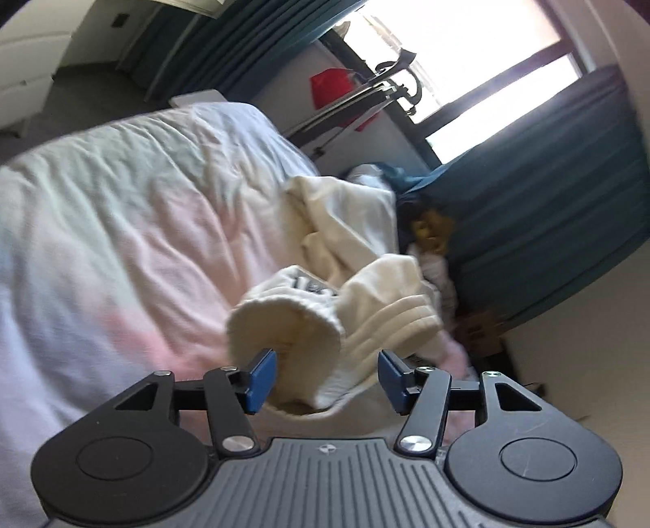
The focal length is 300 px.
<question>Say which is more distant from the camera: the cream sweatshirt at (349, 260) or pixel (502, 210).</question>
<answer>The more distant is pixel (502, 210).</answer>
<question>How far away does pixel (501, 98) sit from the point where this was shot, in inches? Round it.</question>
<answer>Maybe 54 inches.</answer>
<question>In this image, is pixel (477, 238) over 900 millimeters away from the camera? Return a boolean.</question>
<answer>True</answer>
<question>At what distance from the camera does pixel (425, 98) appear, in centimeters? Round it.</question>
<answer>Somewhere near 149 centimeters.</answer>
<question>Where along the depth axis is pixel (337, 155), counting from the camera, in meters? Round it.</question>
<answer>The camera is 1.54 meters from pixel (337, 155).</answer>
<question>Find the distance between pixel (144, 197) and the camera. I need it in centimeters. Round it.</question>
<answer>That's 25 centimeters.</answer>
